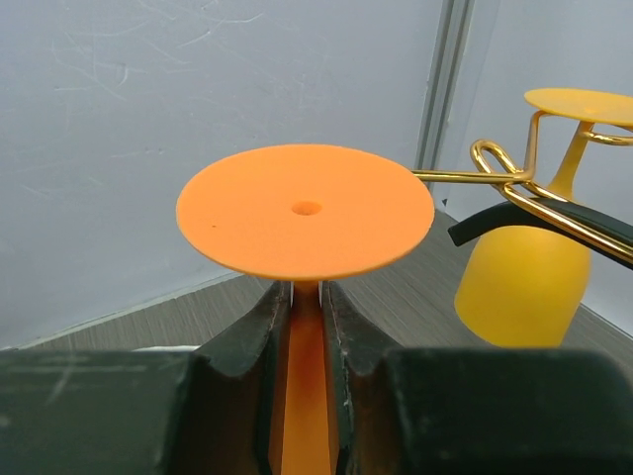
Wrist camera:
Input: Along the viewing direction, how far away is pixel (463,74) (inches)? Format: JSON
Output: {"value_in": 22.1}
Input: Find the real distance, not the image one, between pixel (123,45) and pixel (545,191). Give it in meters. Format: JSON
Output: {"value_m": 0.396}
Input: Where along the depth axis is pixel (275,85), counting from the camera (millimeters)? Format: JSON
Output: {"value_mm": 474}
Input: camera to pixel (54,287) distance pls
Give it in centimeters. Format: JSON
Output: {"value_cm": 47.3}
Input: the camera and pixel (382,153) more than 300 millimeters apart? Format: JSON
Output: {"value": true}
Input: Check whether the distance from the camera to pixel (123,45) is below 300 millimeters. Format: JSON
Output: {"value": false}
